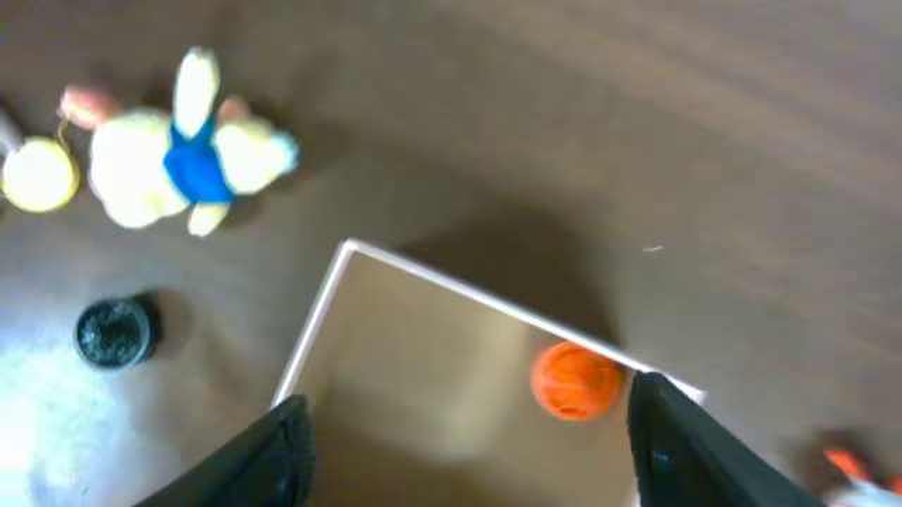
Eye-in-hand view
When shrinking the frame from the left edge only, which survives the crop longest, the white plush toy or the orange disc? the orange disc
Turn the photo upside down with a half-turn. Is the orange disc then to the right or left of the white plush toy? left
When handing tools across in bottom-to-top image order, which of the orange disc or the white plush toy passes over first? the orange disc
